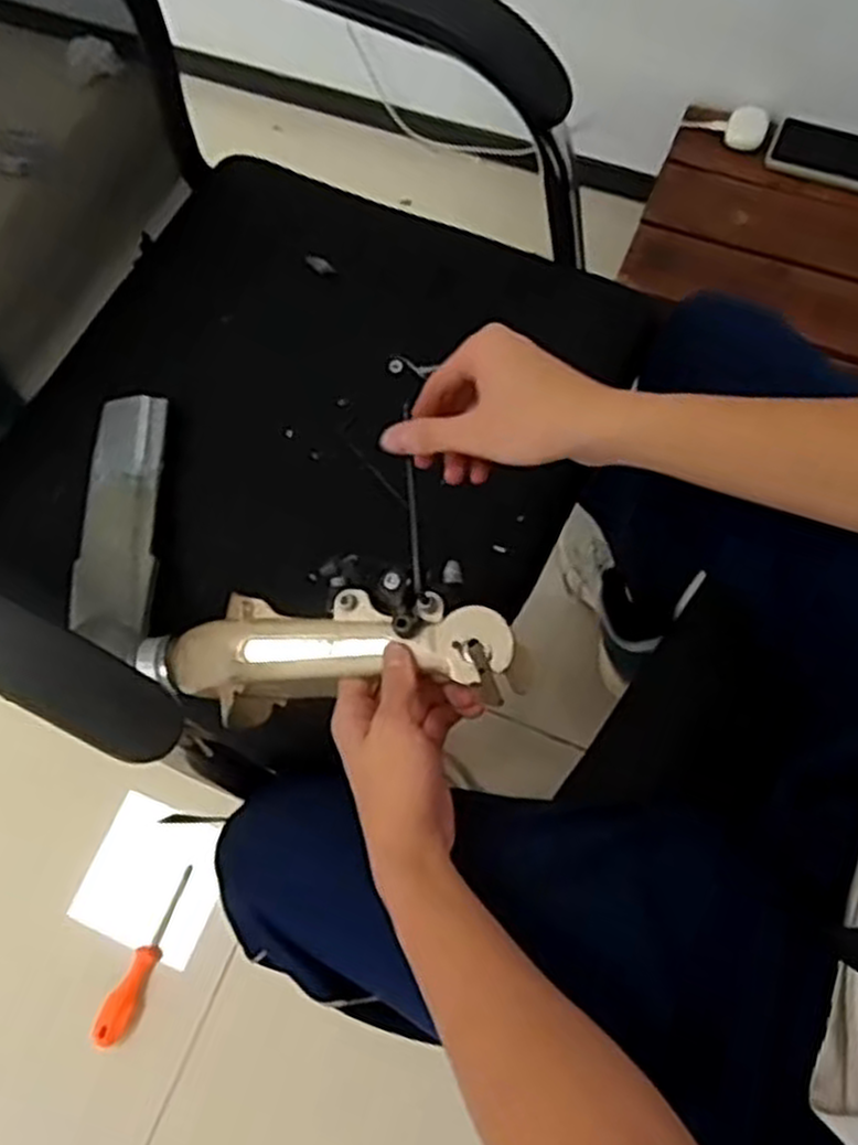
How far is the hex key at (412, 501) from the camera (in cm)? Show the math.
Edges: (405, 409), (419, 599)
Actual size across the line of sight: about 11.6 cm
Size in pixels = sqrt((419 - 405)^2 + (599 - 409)^2) = 191 px
Focal length: about 890 px
Distance from the camera = focal length * actual size / size in pixels = 890 * 11.6 / 191 = 54.1 cm
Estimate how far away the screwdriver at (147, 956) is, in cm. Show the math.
Edges: (192, 865), (100, 1048)
Actual size across the line of sight: about 23.5 cm
Size in pixels = sqrt((192 - 100)^2 + (1048 - 865)^2) = 205 px
Distance from the camera = focal length * actual size / size in pixels = 890 * 23.5 / 205 = 102.0 cm
